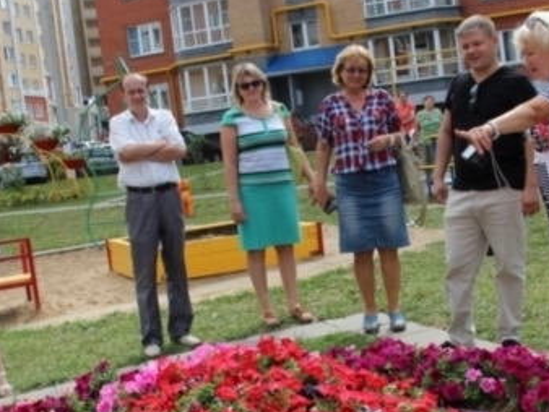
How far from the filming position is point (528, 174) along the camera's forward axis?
5732 mm

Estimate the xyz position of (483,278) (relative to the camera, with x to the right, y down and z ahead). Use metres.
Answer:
(1.72, 0.59, 8.96)

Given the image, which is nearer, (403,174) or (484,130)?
(484,130)

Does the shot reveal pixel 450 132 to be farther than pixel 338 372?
Yes

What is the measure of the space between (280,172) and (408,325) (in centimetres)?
136

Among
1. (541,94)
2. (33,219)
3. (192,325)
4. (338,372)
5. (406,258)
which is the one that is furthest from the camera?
(33,219)

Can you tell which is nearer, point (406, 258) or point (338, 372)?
point (338, 372)

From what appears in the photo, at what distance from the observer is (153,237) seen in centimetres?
724

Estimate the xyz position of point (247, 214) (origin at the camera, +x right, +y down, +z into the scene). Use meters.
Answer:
(-0.18, 0.06, 7.54)

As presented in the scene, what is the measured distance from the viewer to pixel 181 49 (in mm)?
47264

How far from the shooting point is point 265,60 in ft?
148

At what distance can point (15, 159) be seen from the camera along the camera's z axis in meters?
26.1

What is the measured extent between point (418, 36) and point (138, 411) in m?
40.8

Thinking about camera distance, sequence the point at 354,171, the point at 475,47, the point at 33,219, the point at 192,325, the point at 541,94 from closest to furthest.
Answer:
the point at 541,94 < the point at 475,47 < the point at 354,171 < the point at 192,325 < the point at 33,219

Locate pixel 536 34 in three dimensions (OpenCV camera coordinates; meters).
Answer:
(1.13, -0.74, 4.73)

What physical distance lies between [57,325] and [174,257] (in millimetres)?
2426

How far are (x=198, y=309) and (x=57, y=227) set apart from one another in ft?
37.7

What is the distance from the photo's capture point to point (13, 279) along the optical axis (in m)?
10.7

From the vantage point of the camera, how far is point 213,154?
128ft

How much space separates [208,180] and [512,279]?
21.6 metres

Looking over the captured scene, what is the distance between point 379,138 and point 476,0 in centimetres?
3756

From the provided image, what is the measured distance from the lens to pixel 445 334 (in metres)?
6.80

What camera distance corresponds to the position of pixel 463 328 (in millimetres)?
6003
